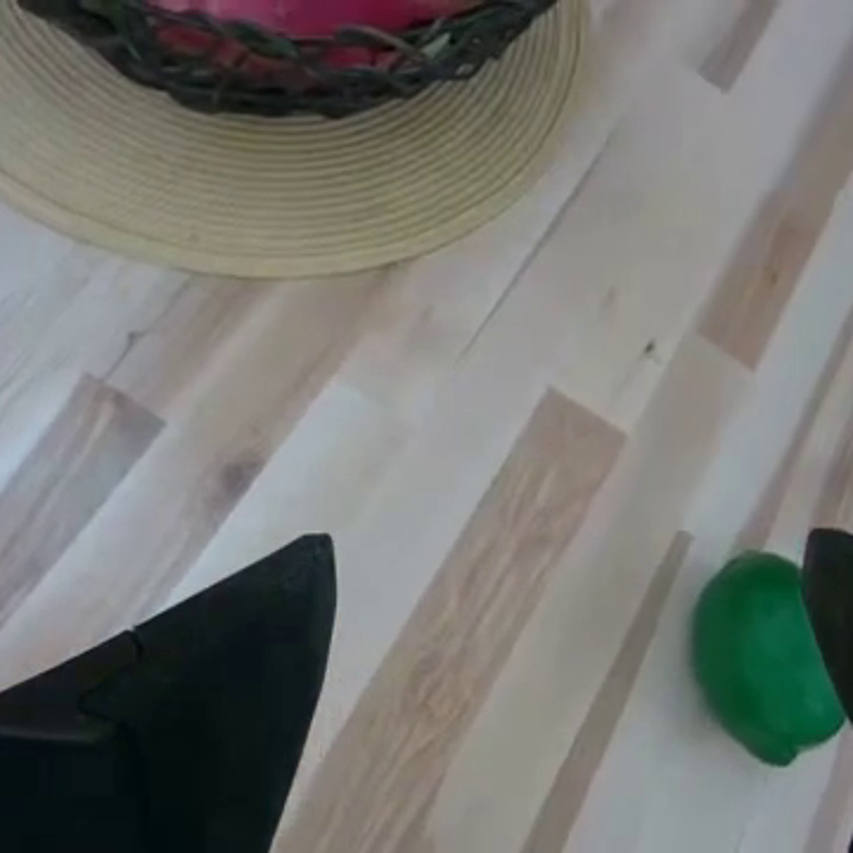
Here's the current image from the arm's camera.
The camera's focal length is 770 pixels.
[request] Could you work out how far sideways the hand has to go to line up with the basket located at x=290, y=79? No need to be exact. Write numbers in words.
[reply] nine centimetres to the left
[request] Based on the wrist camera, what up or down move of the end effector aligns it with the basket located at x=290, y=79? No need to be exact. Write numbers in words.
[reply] eight centimetres up
